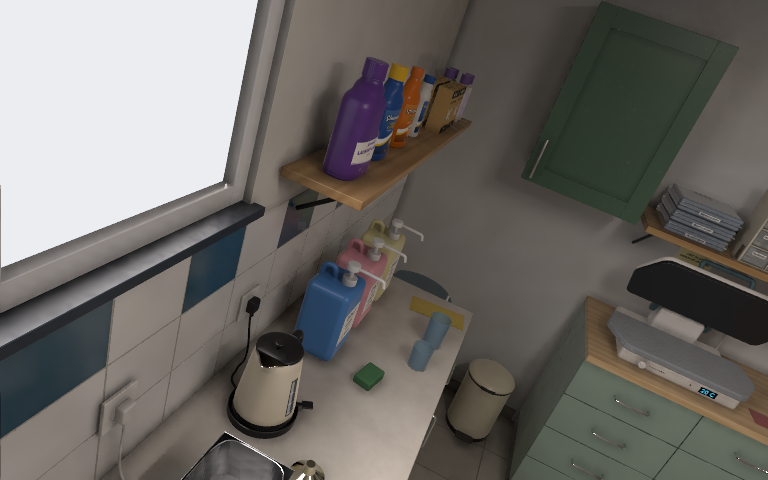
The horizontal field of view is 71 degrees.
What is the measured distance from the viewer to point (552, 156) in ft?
7.22

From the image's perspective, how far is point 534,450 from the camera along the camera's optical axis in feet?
7.94

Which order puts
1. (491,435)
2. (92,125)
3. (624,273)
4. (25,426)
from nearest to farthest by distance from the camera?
1. (92,125)
2. (25,426)
3. (624,273)
4. (491,435)

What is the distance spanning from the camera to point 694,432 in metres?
2.14

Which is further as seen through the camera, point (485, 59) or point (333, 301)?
point (485, 59)

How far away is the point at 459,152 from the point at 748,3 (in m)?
1.28

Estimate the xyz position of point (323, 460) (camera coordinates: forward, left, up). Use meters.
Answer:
(1.318, 0.149, -0.543)

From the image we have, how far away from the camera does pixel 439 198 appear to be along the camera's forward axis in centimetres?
276.2

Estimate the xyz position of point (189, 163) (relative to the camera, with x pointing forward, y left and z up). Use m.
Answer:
(1.023, 0.372, 0.146)

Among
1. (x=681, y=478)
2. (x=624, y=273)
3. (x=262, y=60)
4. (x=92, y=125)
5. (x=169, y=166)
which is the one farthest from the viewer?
(x=624, y=273)

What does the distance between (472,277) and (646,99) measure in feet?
4.00

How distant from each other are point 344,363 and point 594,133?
133.2 centimetres

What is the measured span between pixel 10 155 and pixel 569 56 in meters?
2.23

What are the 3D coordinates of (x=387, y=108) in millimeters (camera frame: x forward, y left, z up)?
(1444, -9, 355)

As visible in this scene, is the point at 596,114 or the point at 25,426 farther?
the point at 596,114

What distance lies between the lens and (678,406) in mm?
2130

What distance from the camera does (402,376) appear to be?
1.69 meters

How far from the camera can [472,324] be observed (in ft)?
9.65

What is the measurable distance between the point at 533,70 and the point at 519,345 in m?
1.42

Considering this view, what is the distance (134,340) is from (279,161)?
0.51 m

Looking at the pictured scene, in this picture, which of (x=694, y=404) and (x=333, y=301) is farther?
(x=694, y=404)

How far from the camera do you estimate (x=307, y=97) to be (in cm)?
126.5

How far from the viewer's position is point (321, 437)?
1.38 metres
